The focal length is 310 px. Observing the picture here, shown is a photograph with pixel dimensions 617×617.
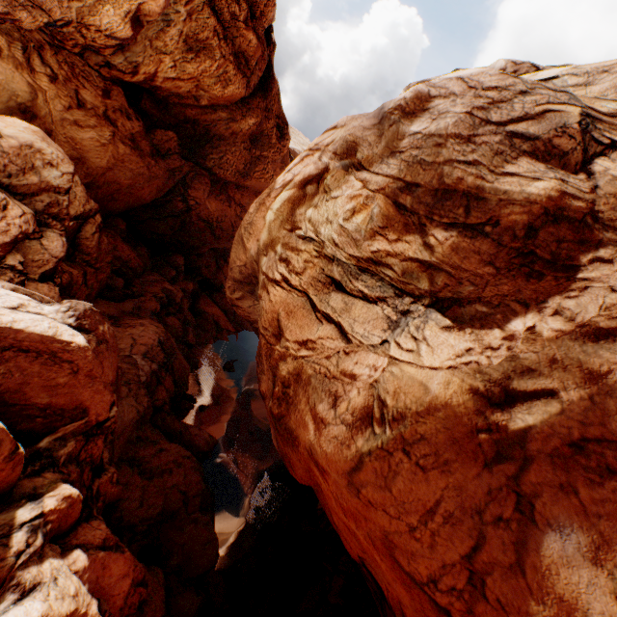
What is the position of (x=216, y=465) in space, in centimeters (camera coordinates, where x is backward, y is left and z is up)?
(-2591, 773, -1316)

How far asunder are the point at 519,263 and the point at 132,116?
30979 millimetres

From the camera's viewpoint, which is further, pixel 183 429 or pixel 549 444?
pixel 183 429

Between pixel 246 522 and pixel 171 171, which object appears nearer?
pixel 246 522

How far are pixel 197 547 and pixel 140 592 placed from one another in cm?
721

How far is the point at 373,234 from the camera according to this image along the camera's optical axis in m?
13.0

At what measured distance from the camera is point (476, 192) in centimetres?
1098

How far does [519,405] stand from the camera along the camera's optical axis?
343 inches

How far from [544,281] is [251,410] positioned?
29159 millimetres

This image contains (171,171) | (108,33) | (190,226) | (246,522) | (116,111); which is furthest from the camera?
(190,226)

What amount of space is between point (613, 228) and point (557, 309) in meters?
3.35

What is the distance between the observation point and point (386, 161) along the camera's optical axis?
14.1 m

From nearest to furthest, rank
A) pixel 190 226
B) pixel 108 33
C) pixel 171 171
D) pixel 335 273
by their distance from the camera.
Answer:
pixel 335 273, pixel 108 33, pixel 171 171, pixel 190 226

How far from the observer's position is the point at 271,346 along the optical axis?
13.8m

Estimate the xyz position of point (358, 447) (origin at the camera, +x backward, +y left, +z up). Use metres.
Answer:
(-9.54, -1.54, -4.31)

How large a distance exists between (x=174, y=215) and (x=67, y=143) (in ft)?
35.7

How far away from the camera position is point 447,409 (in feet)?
29.0

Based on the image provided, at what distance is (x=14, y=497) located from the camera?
25.6ft

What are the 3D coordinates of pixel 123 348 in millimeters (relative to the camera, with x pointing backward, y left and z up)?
(-23453, 14035, -3042)

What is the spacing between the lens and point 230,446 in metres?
28.0

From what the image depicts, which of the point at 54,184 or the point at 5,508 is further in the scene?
the point at 54,184

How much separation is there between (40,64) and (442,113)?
82.8 ft

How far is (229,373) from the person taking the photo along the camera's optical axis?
119 ft
